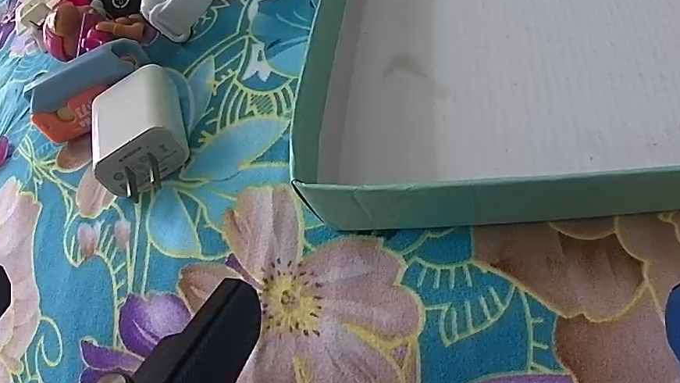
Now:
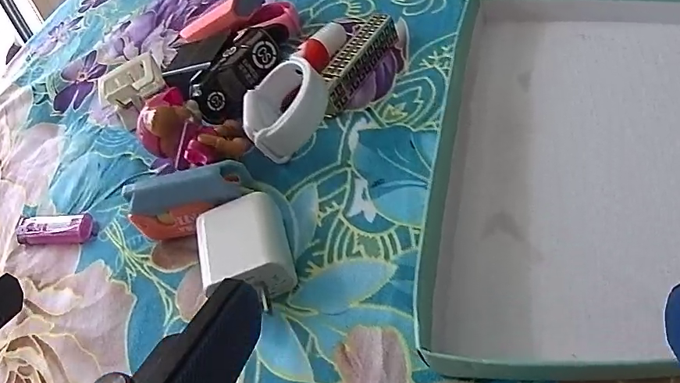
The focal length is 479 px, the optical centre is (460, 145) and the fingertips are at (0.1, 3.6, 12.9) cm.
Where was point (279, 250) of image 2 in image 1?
[169, 120]
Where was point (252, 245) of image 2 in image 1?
[140, 116]
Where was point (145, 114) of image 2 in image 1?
[49, 18]
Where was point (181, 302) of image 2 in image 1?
[81, 198]
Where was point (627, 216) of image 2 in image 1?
[547, 47]
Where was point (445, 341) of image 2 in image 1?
[331, 176]
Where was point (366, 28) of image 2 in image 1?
out of view
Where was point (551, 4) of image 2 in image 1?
out of view
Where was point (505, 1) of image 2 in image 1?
out of view
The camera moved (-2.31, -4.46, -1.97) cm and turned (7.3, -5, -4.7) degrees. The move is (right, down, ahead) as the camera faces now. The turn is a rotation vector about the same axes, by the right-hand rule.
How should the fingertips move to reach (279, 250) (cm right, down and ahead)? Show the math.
Match in image 1: (169, 120)
Lens distortion: too large to triangulate
Depth by eye ≈ 19.5 cm
Right of the camera ≈ -7.9 cm
Down from the camera ≈ 4.6 cm
From the fingertips = (right, down, depth) − fingertips = (-7.9, 4.6, 19.5) − (0.1, 3.6, 12.9) = (-8.0, 1.0, 6.6) cm
Is that point where the fingertips would close? no
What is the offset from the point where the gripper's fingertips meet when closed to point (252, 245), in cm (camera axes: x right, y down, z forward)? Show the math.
Match in image 1: (140, 116)
Lens distortion: too large to triangulate
Depth by eye ≈ 19.0 cm
Right of the camera ≈ -9.0 cm
Down from the camera ≈ 4.3 cm
From the fingertips = (right, down, depth) − fingertips = (-9.0, 4.3, 19.0) − (0.1, 3.6, 12.9) = (-9.1, 0.7, 6.1) cm
Is that point where the fingertips would close? no
